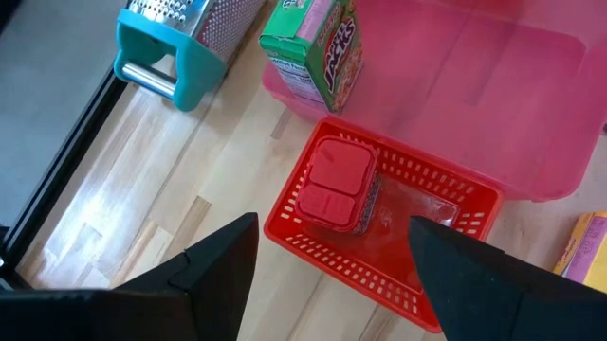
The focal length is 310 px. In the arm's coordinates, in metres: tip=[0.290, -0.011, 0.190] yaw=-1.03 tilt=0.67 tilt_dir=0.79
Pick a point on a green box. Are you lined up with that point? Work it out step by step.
Green box: pixel (318, 47)
Spot straight below the gripper: (356, 252)
Offset right in the picture ≈ -0.016 m
Offset up in the picture ≈ 0.139 m
Picture right, in the arm's axes = (cos(yaw), sin(yaw)) = (cos(-1.03), sin(-1.03)) = (0.515, -0.857)
Picture up, in the arm's axes = (-sin(yaw), cos(yaw)) = (0.857, 0.515)
Move = offset right × picture right + offset up × picture up = -0.016 × (0.515, -0.857) + 0.139 × (0.857, 0.515) = (0.111, 0.085) m
Target = tip + move = (0.290, -0.011) + (0.111, 0.085) = (0.401, 0.074) m
Length of the move = √(0.111² + 0.085²) = 0.140 m
Lined up (within 0.02 m)? 0.140 ≥ 0.02, so no
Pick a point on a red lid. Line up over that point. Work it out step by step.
Red lid: pixel (331, 185)
Spot straight below the gripper: (356, 252)
Offset right in the picture ≈ -0.011 m
Offset up in the picture ≈ 0.043 m
Picture right, in the arm's axes = (cos(yaw), sin(yaw)) = (cos(-1.03), sin(-1.03)) = (0.515, -0.857)
Picture up, in the arm's axes = (-sin(yaw), cos(yaw)) = (0.857, 0.515)
Move = offset right × picture right + offset up × picture up = -0.011 × (0.515, -0.857) + 0.043 × (0.857, 0.515) = (0.031, 0.032) m
Target = tip + move = (0.290, -0.011) + (0.031, 0.032) = (0.321, 0.021) m
Length of the move = √(0.031² + 0.032²) = 0.045 m
Lined up to begin with (within 0.02 m)? 0.045 ≥ 0.02, so no
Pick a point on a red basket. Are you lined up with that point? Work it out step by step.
Red basket: pixel (446, 205)
Spot straight below the gripper: (356, 252)
Offset right in the picture ≈ 0.082 m
Offset up in the picture ≈ 0.039 m
Picture right, in the arm's axes = (cos(yaw), sin(yaw)) = (cos(-1.03), sin(-1.03)) = (0.515, -0.857)
Picture up, in the arm's axes = (-sin(yaw), cos(yaw)) = (0.857, 0.515)
Move = offset right × picture right + offset up × picture up = 0.082 × (0.515, -0.857) + 0.039 × (0.857, 0.515) = (0.076, -0.050) m
Target = tip + move = (0.290, -0.011) + (0.076, -0.050) = (0.366, -0.061) m
Length of the move = √(0.076² + (-0.050)²) = 0.091 m
Lined up (within 0.02 m)? 0.091 ≥ 0.02, so no
